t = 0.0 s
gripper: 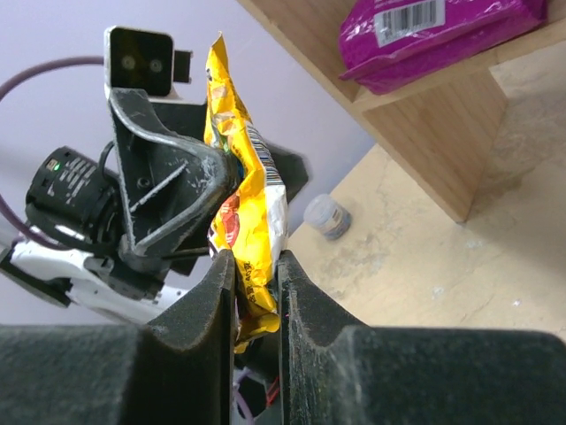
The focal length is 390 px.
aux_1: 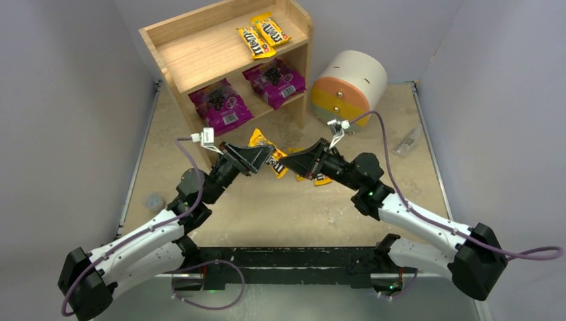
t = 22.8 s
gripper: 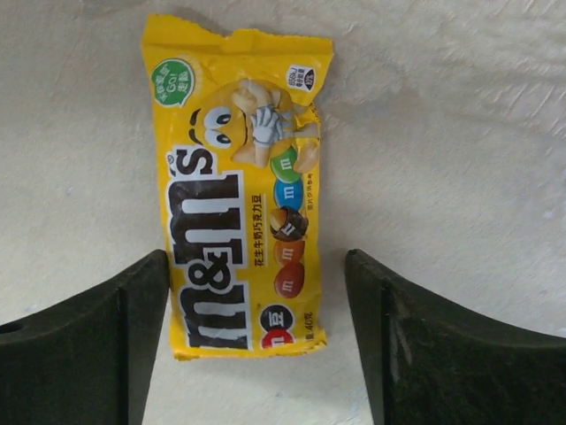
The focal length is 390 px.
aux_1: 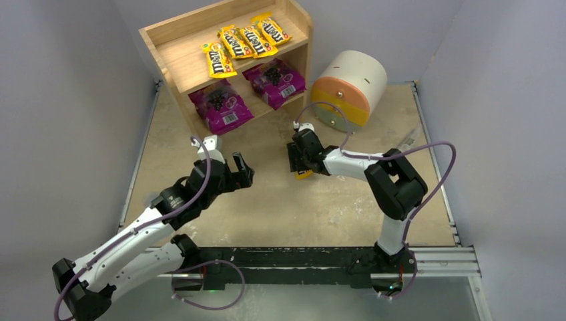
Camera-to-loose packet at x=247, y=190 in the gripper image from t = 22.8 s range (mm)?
about 129 mm
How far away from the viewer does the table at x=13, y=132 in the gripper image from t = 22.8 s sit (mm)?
about 146 mm
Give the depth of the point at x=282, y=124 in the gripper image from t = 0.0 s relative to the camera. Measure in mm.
about 698 mm
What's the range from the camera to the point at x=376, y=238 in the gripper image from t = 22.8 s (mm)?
about 152 mm
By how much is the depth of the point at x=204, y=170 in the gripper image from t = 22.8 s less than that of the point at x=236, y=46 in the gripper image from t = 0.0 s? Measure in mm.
504 mm
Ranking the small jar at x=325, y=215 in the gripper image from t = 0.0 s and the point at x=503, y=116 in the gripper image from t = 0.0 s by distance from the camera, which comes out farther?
the small jar at x=325, y=215 in the gripper image from t = 0.0 s
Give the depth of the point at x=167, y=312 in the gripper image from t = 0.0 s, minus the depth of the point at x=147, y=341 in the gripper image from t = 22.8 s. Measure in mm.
-32 mm
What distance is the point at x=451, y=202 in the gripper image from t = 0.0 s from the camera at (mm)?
about 458 mm
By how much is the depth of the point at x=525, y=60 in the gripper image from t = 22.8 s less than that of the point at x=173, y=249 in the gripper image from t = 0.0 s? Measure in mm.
53 mm
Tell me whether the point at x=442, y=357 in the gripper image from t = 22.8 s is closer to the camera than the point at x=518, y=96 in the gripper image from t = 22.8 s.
yes
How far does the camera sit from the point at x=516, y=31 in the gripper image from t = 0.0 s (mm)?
about 238 mm
